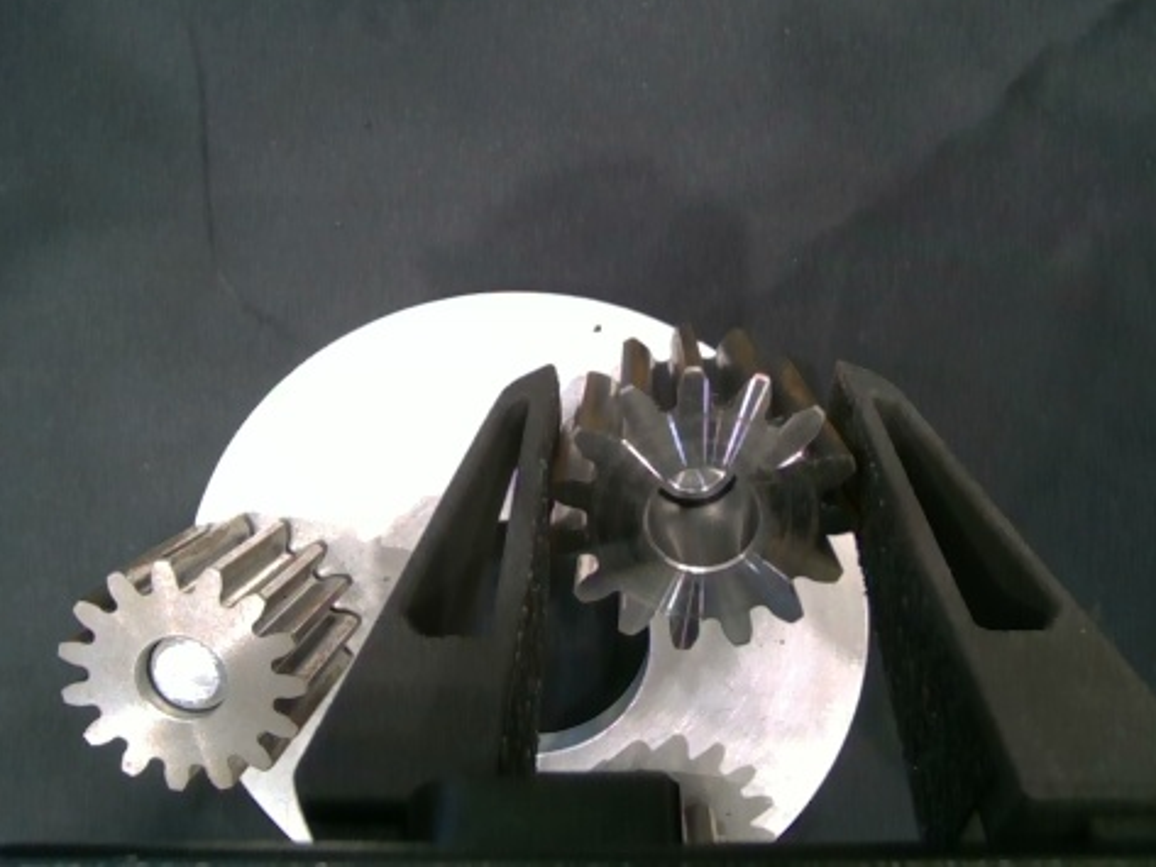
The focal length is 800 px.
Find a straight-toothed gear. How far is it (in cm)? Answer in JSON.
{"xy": [208, 650], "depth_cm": 12.9}
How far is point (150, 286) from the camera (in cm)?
15.4
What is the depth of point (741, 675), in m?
0.158
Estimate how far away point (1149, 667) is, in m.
0.165
